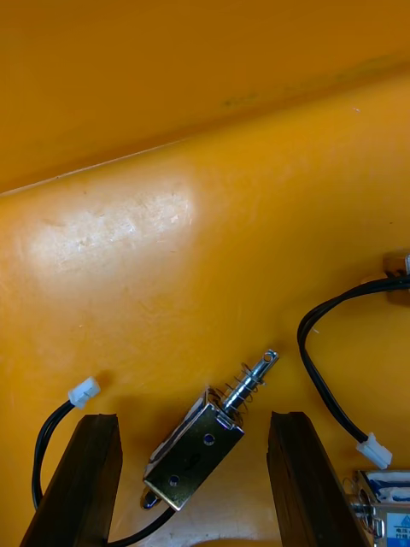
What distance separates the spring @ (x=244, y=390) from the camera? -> about 106 millimetres
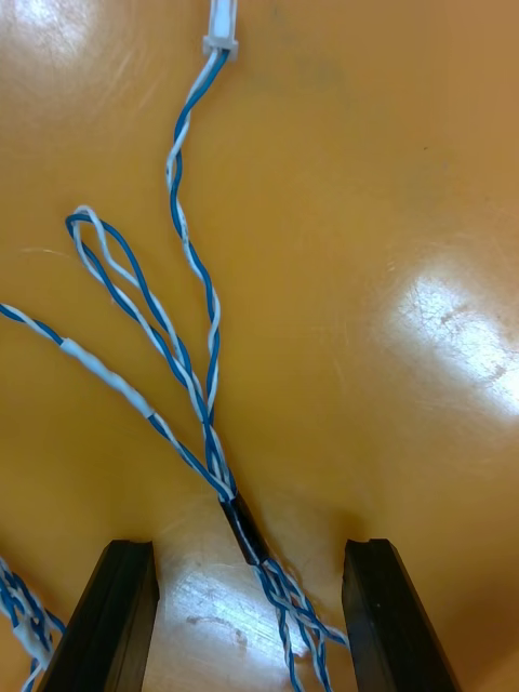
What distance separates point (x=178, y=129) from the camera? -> about 77 millimetres
